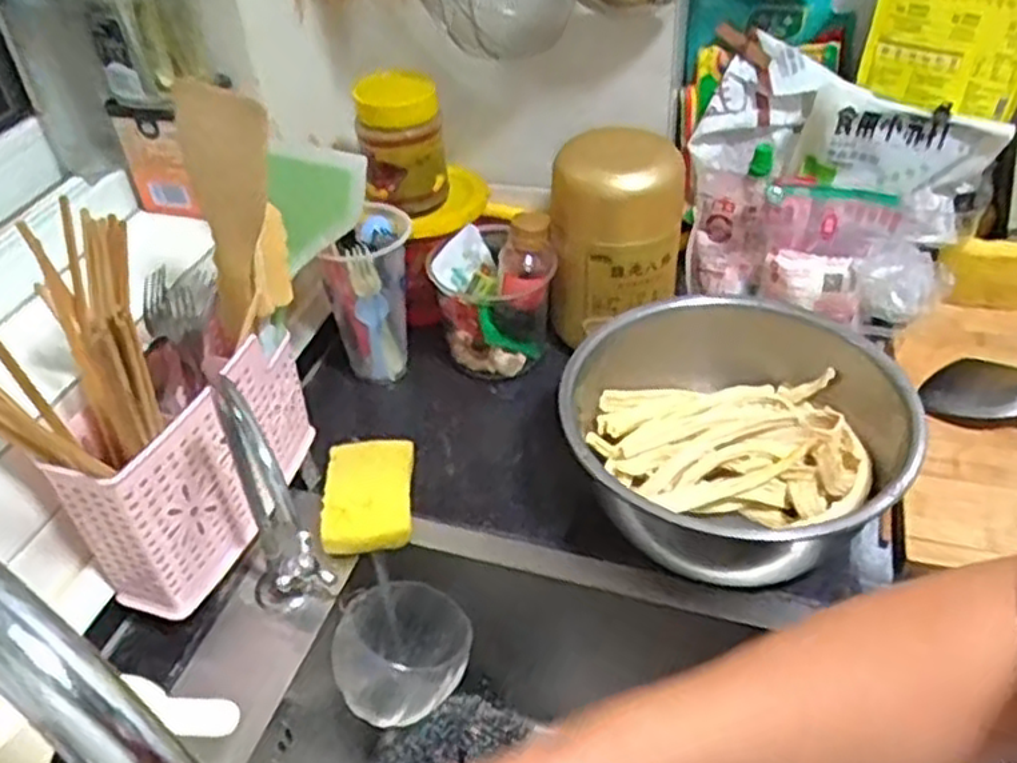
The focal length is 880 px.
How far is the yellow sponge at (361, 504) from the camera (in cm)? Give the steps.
Edges: (367, 440), (367, 553)
Physical size ≈ 8.8 cm
Apparent size = 553 - 440 = 113 px
Depth = focal length × physical size / apparent size = 880 × 8.8 / 113 = 68.5 cm
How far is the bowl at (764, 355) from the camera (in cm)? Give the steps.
Edges: (561, 428), (926, 428)
Physical size ≈ 27.6 cm
Apparent size = 926 - 561 = 365 px
Depth = focal length × physical size / apparent size = 880 × 27.6 / 365 = 66.5 cm
